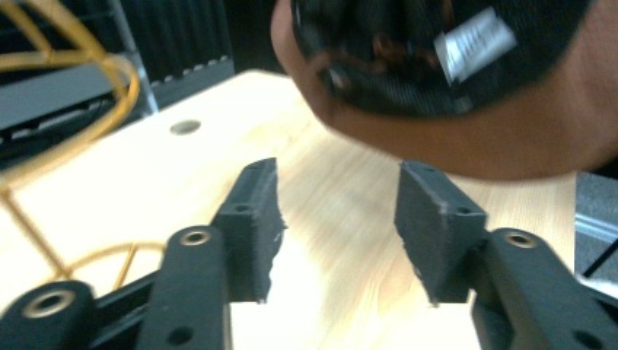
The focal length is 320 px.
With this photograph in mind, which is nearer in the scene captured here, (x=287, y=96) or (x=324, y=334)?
(x=324, y=334)

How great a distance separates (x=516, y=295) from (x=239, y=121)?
1.639ft

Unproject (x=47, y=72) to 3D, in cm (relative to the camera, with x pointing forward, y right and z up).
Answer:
(140.3, -117.0, 46.2)

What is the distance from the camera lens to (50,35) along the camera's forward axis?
1527 mm

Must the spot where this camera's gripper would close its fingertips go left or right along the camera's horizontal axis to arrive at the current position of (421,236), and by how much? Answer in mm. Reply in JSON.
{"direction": "right", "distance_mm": 21}

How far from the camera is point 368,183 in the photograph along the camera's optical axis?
1.254 feet

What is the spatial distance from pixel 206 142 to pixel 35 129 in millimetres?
1880

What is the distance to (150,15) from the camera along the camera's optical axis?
6.727 ft

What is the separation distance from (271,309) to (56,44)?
193.6 cm

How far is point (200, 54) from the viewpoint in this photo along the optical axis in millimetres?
2422

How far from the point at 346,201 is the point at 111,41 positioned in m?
1.95

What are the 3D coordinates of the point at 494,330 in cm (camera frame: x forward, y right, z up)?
(6.4, 3.8, -3.1)

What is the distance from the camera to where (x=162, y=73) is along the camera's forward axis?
2258mm

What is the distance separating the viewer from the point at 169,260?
6.3 cm

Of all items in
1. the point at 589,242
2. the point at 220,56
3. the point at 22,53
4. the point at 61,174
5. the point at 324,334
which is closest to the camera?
the point at 324,334

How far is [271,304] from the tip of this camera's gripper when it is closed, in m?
0.18

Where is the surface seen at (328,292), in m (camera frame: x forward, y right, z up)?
(0.268, 0.017, -0.099)

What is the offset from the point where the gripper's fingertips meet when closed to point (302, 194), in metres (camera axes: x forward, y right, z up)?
(0.256, -0.017, -0.015)

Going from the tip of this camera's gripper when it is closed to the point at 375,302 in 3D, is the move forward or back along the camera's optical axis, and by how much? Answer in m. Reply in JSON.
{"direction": "forward", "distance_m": 0.146}

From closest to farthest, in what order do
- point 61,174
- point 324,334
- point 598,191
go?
point 324,334, point 61,174, point 598,191

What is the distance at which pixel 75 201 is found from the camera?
14.68 inches

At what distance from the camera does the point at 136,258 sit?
0.30 metres

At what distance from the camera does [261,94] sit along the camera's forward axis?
0.60 metres

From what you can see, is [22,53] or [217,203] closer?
[217,203]

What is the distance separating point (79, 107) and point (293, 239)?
210.5 cm

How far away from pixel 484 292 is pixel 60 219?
42.5 cm

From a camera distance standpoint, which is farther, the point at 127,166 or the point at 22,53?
the point at 22,53
